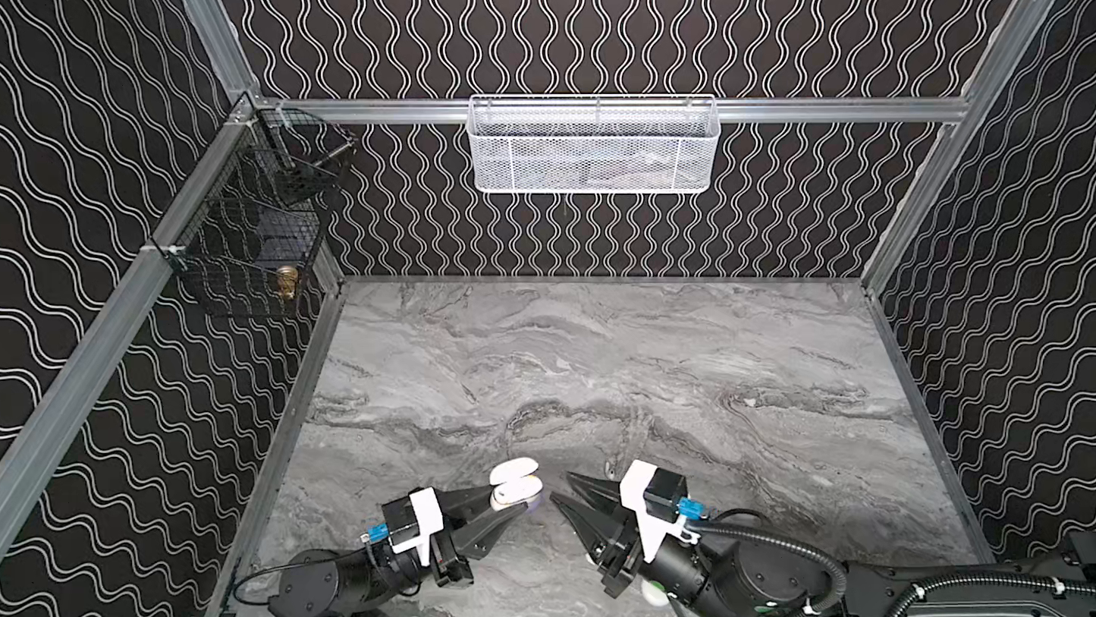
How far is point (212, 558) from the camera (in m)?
0.88
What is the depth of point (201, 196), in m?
0.78
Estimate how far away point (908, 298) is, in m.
1.14
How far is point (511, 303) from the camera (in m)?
1.19
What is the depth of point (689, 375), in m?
1.08
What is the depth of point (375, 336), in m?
1.14
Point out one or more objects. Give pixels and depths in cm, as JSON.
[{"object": "small brass object", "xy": [287, 275], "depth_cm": 83.4}, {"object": "black wire basket", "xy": [265, 197], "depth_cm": 101.8}]
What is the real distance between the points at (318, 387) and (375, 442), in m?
0.18
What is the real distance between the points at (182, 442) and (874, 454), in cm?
108.9
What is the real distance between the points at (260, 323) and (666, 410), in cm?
73.9
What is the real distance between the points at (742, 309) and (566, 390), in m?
0.42
